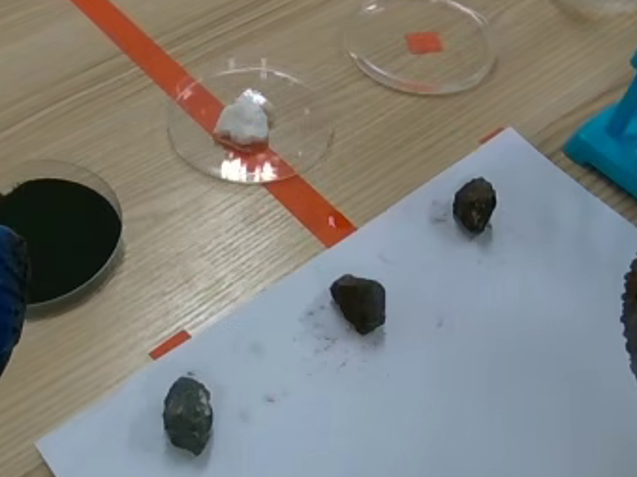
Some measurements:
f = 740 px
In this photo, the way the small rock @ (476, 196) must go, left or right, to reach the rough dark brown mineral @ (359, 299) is left.
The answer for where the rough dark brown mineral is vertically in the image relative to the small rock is down.
